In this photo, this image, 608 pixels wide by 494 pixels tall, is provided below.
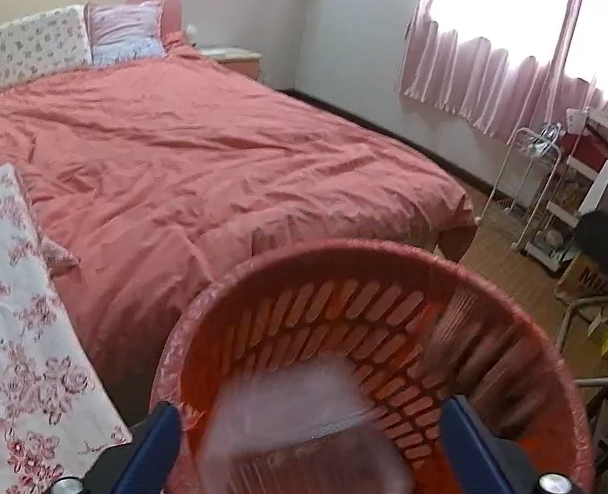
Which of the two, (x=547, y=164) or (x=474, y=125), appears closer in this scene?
(x=547, y=164)

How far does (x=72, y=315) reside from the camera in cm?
51.7

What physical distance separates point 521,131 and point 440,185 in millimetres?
951

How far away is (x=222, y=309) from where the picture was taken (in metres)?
0.255

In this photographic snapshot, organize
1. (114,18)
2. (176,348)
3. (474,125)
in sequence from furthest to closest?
(474,125) → (114,18) → (176,348)

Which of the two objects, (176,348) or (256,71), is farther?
(256,71)

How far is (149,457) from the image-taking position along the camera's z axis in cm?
8.4

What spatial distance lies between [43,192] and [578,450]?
0.961 m

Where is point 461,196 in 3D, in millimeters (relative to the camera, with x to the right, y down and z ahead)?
(462, -159, 1134)

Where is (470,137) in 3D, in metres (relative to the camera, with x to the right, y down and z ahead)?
(0.997, -0.688, 2.272)

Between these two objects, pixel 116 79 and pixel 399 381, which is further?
pixel 116 79

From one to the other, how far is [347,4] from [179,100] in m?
1.874

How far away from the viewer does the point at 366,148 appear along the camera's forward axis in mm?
1157

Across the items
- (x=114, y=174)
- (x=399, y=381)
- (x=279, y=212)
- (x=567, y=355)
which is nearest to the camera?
(x=399, y=381)

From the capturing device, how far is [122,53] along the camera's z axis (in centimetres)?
180.6

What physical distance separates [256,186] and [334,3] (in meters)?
2.475

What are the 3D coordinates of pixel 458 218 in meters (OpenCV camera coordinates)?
(0.451, -0.091, 1.131)

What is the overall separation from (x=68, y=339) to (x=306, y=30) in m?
3.245

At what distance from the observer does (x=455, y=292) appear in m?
0.315

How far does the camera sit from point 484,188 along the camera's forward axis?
90.10 inches

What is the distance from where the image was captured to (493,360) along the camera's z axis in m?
0.297

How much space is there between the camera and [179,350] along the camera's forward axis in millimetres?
214

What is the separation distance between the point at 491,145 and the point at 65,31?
7.925 feet
